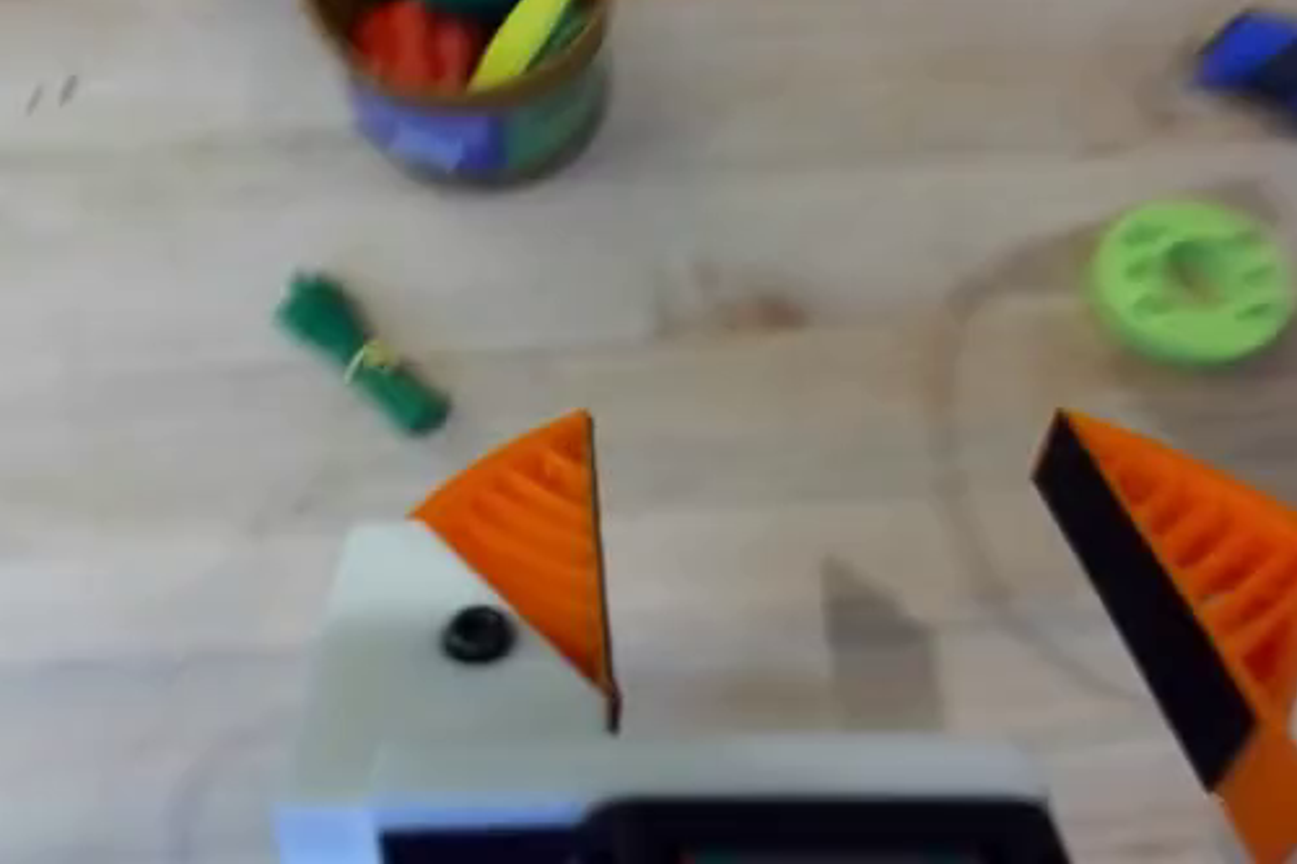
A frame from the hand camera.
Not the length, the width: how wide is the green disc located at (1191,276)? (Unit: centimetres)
9.6 cm
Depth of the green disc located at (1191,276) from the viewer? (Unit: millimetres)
479 mm
